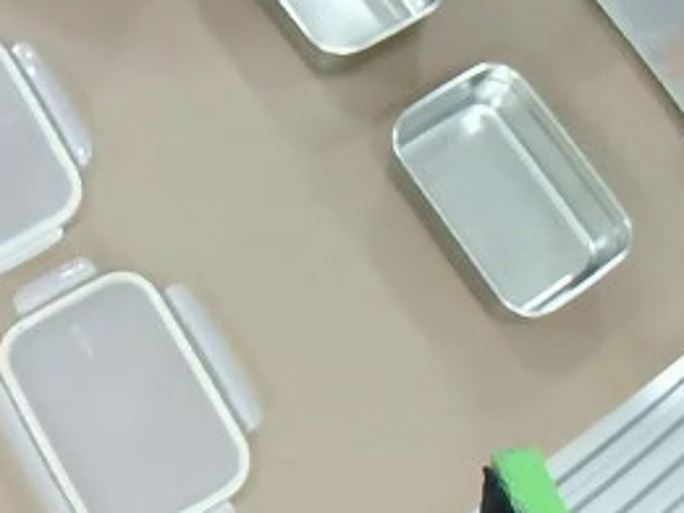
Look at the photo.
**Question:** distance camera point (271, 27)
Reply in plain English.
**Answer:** Maybe 779 millimeters.

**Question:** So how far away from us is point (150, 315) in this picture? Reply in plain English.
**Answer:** About 692 millimeters from the camera.

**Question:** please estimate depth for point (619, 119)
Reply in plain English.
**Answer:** Estimated at 806 millimeters.

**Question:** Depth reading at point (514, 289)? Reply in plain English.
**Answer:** Its depth is about 740 millimeters.

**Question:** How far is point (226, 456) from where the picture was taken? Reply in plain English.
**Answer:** Its depth is about 671 millimeters.

